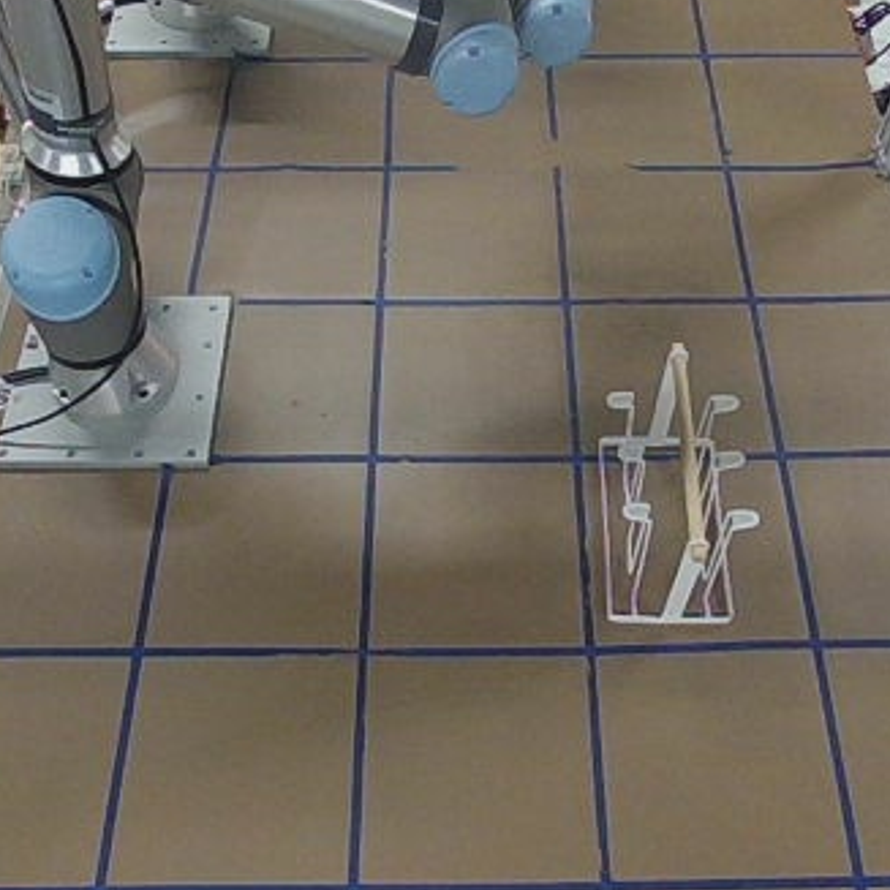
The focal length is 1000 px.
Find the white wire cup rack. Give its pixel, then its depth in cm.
(668, 526), 113.2 cm
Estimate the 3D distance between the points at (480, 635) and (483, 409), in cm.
29.6
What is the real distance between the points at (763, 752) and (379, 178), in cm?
91.7
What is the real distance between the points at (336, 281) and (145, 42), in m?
0.58
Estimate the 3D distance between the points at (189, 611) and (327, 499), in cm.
19.8
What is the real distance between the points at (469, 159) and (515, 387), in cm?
40.9
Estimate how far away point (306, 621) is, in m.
1.08
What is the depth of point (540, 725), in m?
1.02
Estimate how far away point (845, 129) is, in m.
1.45
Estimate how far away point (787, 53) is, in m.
1.54
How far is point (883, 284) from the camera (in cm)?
130.8
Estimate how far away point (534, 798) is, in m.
0.99
